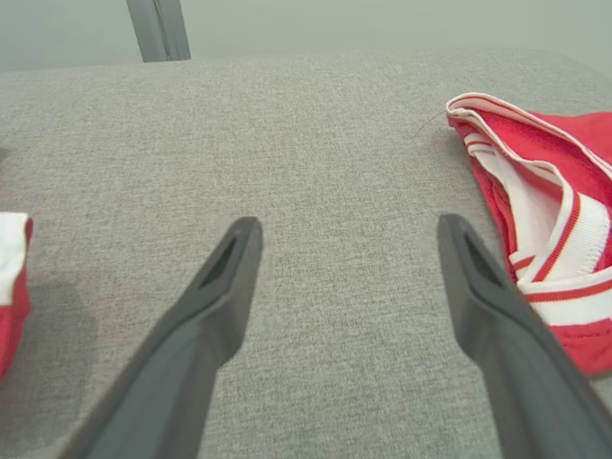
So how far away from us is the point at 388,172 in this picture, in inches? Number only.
10.1
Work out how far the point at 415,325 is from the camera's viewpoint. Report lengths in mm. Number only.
186
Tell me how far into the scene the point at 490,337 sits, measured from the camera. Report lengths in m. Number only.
0.077
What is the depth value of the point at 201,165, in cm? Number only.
26.1
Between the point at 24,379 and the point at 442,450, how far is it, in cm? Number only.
15.3
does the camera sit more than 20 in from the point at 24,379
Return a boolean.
false
